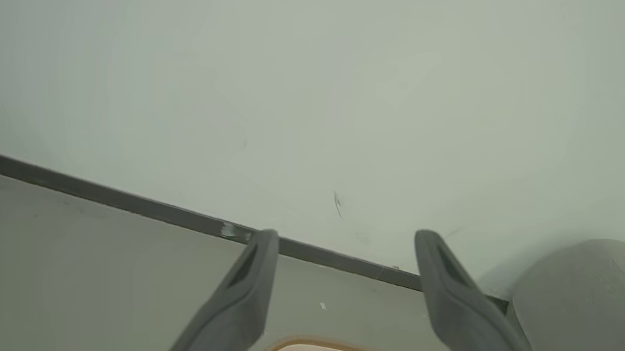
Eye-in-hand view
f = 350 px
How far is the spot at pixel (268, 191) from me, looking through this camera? 26.8 in
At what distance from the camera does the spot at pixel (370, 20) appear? 19.5 in
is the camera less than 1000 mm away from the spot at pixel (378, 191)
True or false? True
